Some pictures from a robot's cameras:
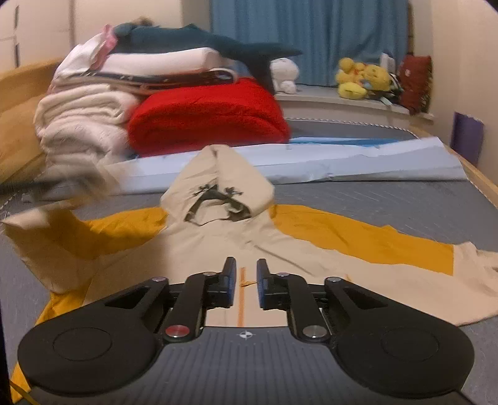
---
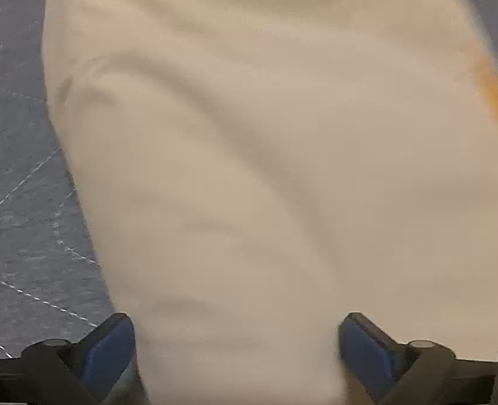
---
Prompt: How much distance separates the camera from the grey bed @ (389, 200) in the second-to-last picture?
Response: 56.5 centimetres

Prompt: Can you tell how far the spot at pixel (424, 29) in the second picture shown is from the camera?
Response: 24.2 centimetres

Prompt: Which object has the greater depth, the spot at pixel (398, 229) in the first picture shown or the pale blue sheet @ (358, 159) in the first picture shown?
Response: The pale blue sheet @ (358, 159) in the first picture shown

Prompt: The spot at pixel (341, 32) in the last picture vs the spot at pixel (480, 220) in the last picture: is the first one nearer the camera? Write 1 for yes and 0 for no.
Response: 0

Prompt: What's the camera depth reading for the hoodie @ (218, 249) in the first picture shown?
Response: 43.1 centimetres

